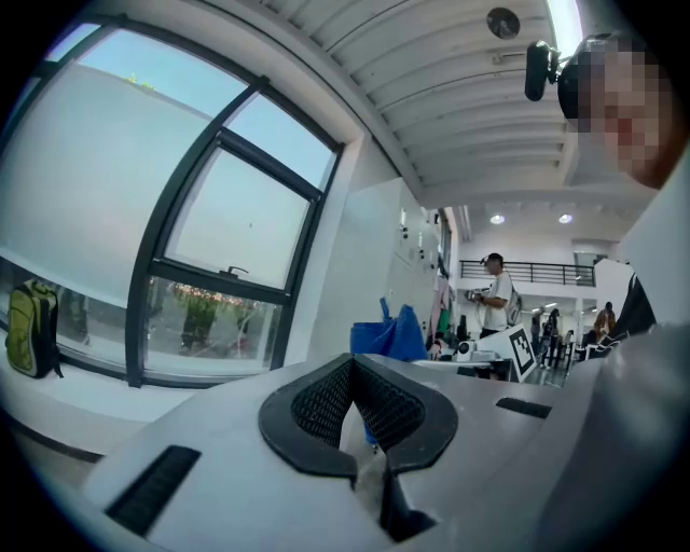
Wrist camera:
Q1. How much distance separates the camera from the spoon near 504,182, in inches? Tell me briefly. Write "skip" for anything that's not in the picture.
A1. skip

Q2. Is the camera closer to the point at 228,281 than to the point at 251,316?
A2. yes

Q3. Camera distance of the cloth near 387,334, in inches? Tell me briefly. Write "skip" for anything that's not in the picture.
A3. Somewhere near 6.3 inches.

